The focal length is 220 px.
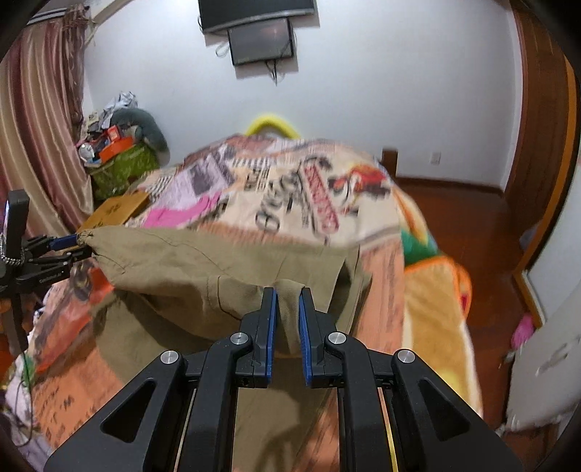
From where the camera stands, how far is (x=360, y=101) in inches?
47.55

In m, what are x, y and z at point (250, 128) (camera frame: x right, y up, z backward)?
(-0.236, 0.786, -1.419)

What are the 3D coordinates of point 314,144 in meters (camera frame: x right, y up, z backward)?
(0.098, 0.316, -0.681)

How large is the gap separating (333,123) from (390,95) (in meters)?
0.458

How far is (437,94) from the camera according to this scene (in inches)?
40.74

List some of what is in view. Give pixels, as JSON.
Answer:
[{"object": "wooden door", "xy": [537, 145]}, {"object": "pants", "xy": [203, 269]}]

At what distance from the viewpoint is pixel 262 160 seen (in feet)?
2.249

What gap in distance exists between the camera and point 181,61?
1.082 meters

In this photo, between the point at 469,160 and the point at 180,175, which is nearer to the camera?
the point at 180,175

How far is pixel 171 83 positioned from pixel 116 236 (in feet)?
5.548

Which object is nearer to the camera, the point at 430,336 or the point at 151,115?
the point at 430,336

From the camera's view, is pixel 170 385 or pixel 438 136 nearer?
pixel 170 385

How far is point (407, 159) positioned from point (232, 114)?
1.322 meters

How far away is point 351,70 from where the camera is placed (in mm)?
1075

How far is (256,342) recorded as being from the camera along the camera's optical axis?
7.2 centimetres

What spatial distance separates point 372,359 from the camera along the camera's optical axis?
0.065m

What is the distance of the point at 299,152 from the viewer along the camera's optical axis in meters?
0.677

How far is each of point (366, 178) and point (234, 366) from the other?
50.6cm
